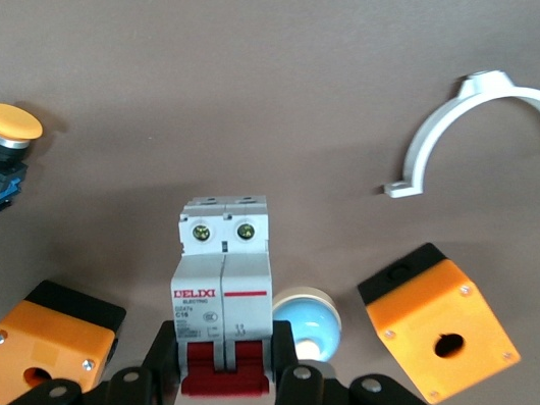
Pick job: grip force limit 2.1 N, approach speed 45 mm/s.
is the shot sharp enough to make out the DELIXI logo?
Yes, the logo is in focus and easy to read.
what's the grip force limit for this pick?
The grip force limit is 2.1 N.
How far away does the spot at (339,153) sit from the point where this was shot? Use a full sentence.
From the viewpoint of this photo, the spot at (339,153) is 29.6 centimeters away.
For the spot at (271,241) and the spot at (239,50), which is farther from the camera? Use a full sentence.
Of the two, the spot at (271,241) and the spot at (239,50), the farther is the spot at (271,241).
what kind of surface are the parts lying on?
They're on a plain, smooth grey-brown surface.
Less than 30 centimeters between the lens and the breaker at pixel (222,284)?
yep
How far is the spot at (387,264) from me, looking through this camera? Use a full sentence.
The spot at (387,264) has a depth from the camera of 32.6 centimeters.
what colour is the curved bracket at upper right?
white / light grey
